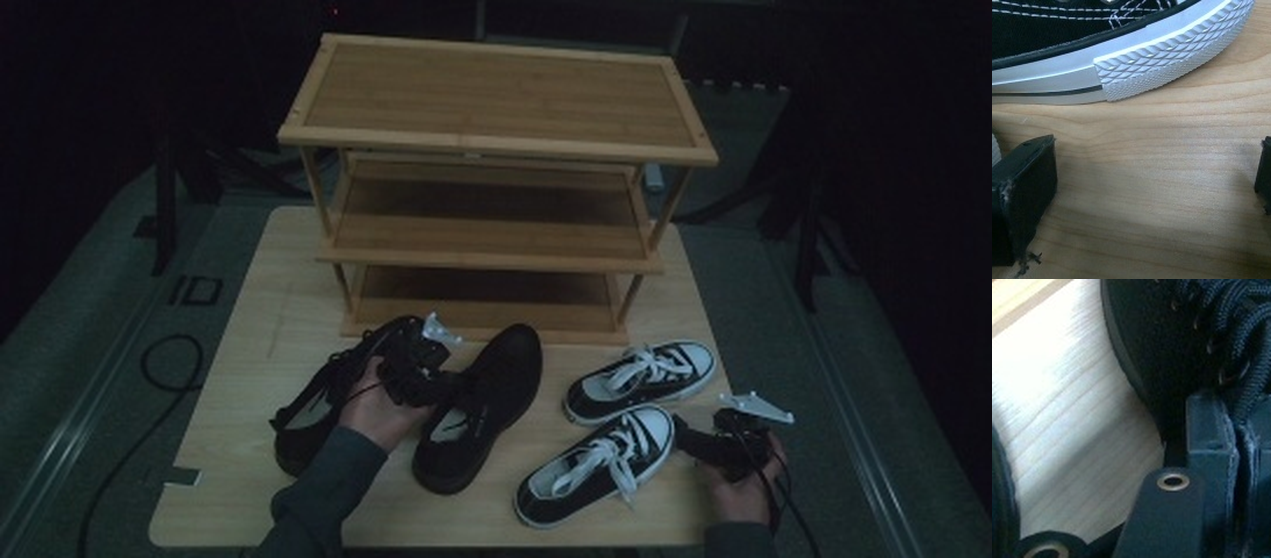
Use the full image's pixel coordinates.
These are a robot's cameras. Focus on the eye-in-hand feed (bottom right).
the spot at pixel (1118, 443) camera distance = 196 mm
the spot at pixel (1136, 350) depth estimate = 163 mm
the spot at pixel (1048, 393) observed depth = 205 mm
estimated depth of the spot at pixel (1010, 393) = 206 mm
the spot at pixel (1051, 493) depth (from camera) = 191 mm
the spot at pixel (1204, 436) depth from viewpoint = 85 mm
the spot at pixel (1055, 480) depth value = 192 mm
